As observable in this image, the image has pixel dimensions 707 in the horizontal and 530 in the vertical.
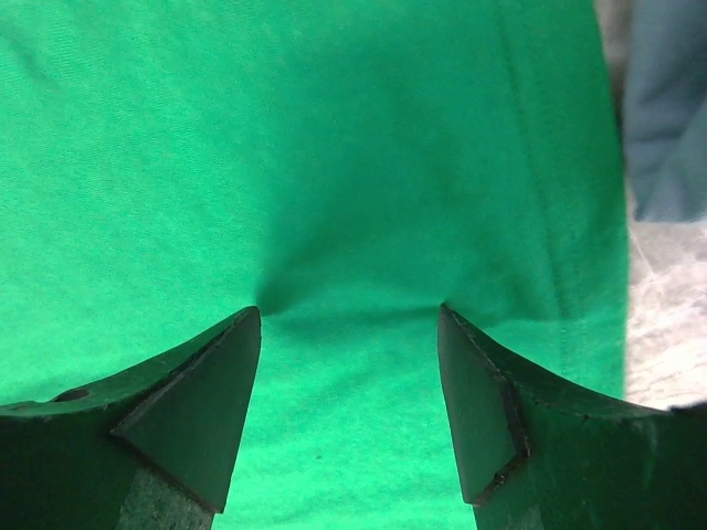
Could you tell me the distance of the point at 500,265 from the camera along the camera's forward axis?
13.4 centimetres

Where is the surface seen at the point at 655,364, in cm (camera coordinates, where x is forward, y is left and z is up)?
(15.1, -10.3, -3.6)

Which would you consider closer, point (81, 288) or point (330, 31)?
point (330, 31)

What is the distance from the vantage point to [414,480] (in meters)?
0.20

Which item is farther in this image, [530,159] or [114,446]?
[530,159]

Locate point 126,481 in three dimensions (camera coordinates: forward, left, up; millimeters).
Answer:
(68, 37, -35)

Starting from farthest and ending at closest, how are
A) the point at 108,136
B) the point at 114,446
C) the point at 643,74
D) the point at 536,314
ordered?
the point at 536,314 → the point at 108,136 → the point at 643,74 → the point at 114,446

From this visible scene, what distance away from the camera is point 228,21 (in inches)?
3.99

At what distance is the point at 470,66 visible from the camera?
10.3 cm

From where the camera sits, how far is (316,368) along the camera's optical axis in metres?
0.17

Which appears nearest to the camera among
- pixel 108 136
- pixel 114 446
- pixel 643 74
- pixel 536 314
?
pixel 114 446

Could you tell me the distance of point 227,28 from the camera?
0.10 m

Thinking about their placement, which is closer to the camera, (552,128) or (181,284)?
(552,128)

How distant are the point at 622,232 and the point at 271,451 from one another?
6.66 inches

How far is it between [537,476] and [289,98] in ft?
0.32

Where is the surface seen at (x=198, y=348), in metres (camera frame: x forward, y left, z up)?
(0.103, 0.039, -0.020)

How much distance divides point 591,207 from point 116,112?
5.23 inches

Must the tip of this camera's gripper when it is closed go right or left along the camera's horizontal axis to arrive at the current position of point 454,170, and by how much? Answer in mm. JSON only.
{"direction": "right", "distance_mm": 30}

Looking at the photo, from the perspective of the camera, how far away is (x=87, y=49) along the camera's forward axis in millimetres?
108

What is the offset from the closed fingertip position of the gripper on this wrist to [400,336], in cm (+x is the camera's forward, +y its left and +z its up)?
(0.5, -1.9, -0.8)

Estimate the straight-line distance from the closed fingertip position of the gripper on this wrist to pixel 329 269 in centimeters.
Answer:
1.9

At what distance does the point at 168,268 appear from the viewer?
14.7 centimetres

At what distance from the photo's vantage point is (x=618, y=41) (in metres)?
0.10

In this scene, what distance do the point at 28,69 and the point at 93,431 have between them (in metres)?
0.10

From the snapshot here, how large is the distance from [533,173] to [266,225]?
78mm

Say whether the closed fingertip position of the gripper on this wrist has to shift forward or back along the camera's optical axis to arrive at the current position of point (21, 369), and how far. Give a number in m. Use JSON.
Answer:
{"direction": "forward", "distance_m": 0.033}
